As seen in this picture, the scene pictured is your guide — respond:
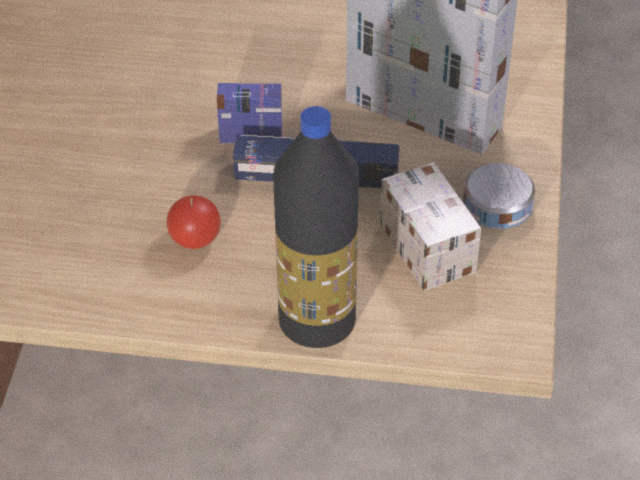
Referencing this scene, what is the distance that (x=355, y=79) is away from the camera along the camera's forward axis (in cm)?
191.0

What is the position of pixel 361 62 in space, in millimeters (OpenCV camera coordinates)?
(52, -224, 1883)

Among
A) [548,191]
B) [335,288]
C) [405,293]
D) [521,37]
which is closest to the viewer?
[335,288]

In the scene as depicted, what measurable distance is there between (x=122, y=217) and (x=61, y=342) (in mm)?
187

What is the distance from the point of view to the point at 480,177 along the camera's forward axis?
1.801 metres

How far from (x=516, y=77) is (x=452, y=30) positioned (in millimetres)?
238

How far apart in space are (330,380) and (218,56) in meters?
0.803

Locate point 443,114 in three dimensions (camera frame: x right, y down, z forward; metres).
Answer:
(0.154, -0.157, 1.866)

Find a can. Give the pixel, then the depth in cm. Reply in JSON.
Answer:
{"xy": [499, 195], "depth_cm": 178.1}

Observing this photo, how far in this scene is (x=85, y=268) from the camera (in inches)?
68.96

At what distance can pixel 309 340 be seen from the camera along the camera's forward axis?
1.661 metres

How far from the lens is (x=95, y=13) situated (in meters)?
2.070

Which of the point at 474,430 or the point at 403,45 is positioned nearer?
the point at 403,45

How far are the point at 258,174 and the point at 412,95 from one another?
0.719ft

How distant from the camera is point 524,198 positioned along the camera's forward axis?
1777mm

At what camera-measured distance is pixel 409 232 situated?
1.709 meters

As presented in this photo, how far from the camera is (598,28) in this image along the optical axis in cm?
326.9

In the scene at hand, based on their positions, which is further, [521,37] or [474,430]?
[474,430]
